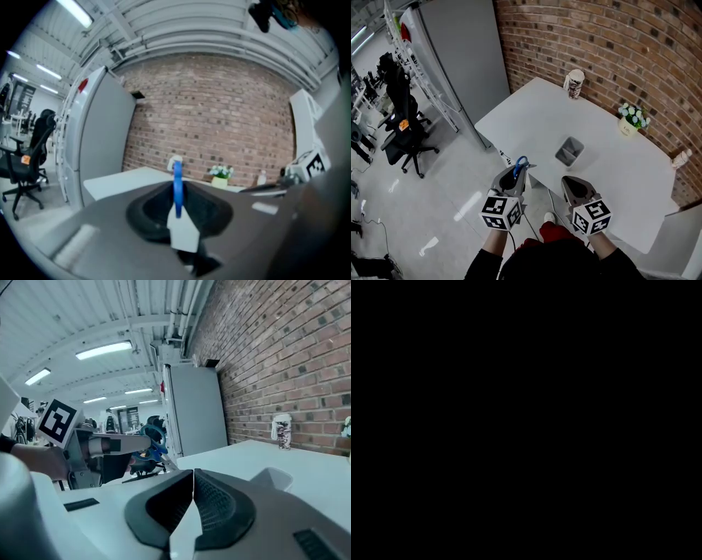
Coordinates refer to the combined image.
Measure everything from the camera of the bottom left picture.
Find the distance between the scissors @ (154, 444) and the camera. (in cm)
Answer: Around 22.3 cm.
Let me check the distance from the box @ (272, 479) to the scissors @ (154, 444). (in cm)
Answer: Best guess: 29.7 cm.
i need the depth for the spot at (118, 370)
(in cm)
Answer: Around 319.0 cm.
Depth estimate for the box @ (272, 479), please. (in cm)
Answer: Somewhere near 17.7 cm.
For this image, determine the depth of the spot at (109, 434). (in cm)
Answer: Roughly 16.4 cm.
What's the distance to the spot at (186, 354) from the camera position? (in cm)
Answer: 223.5 cm.
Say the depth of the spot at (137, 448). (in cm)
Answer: It's roughly 18.8 cm from the lens.
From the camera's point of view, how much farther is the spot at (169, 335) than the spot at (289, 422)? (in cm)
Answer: The gap is 131.1 cm.
